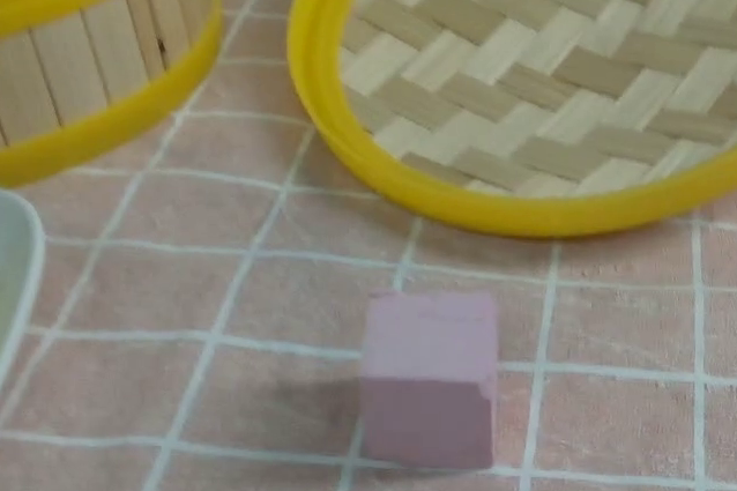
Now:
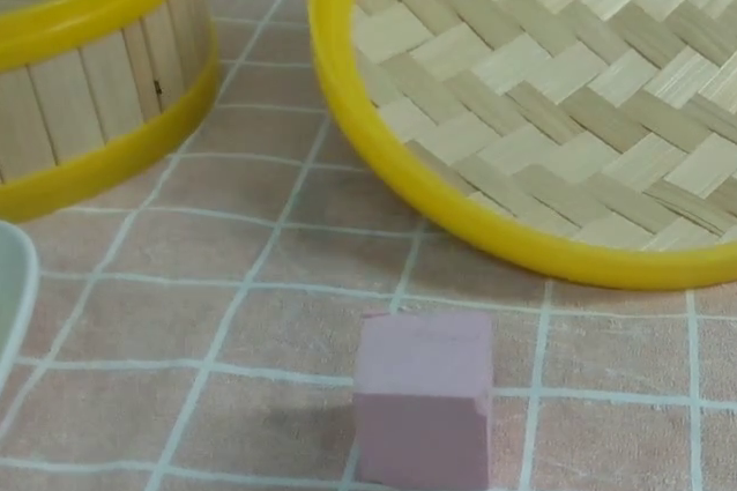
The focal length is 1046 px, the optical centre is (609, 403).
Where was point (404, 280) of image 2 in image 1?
[411, 247]
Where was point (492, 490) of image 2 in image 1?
[496, 468]
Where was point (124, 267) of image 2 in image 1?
[129, 233]
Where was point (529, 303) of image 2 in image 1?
[536, 273]
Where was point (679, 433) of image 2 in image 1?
[683, 411]
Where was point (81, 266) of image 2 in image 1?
[87, 231]
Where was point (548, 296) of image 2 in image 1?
[554, 266]
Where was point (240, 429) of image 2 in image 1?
[247, 403]
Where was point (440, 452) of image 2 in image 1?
[444, 431]
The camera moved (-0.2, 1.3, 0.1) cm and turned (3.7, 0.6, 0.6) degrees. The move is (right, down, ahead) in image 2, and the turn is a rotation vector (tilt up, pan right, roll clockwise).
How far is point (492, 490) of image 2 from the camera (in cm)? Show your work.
Same point in image 1: (496, 468)
Lens distortion: small
Corrected for the turn = (496, 468) rotated by (-3.7, -0.6, -0.6) degrees = (485, 538)
Disparity in y = 538 - 490 = 48 px
Pixels from centre = 538 - 403 = 135 px
Depth = (focal length * move down - pixels from centre * move ahead) / disparity = (1046 * 1.3 - 135 * 0.1) / 48 = (1359.8 - 13.5) / 48 = 1346.3 / 48 = 28.0 cm
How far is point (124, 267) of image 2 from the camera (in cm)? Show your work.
Same point in image 1: (129, 233)
Lens distortion: small
Corrected for the turn = (129, 233) rotated by (-3.7, -0.6, -0.6) degrees = (118, 306)
Disparity in y = 306 - 267 = 39 px
Pixels from centre = 306 - 403 = -97 px
Depth = (focal length * move down - pixels from centre * move ahead) / disparity = (1046 * 1.3 - (-97) * 0.1) / 39 = (1359.8 - (-9.7)) / 39 = 1369.5 / 39 = 35.1 cm
